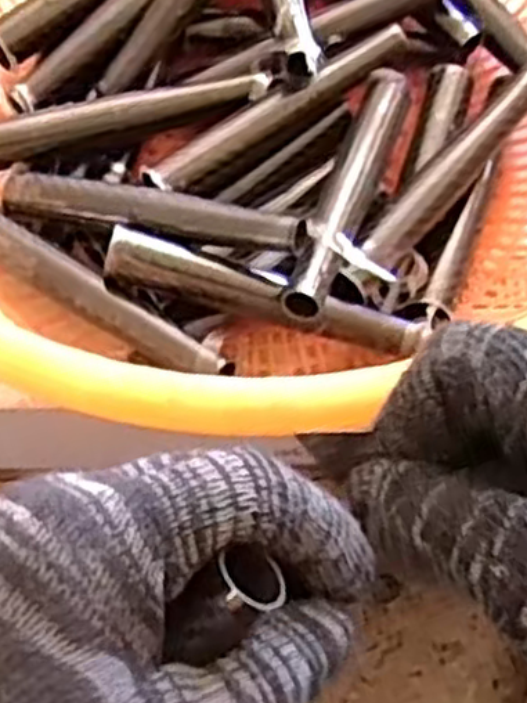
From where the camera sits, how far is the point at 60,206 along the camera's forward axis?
0.445m

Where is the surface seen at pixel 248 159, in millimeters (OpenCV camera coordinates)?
(-7, -90, 470)

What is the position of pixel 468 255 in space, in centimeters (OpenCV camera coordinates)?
(9.8, -4.5, 47.1)

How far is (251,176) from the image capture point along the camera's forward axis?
1.569 feet

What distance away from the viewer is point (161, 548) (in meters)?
0.189

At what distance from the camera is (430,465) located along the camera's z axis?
0.240 meters

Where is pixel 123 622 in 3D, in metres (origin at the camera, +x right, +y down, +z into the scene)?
(-0.028, 0.053, 0.186)

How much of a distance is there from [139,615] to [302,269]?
25.2 centimetres

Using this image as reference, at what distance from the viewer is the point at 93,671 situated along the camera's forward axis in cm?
18.0

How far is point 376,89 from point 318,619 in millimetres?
333

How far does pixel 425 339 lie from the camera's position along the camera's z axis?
0.437 metres

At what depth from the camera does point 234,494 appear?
19.7 cm

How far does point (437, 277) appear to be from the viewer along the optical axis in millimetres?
458

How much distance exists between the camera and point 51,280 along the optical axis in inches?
17.23

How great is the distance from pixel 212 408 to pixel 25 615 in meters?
0.151
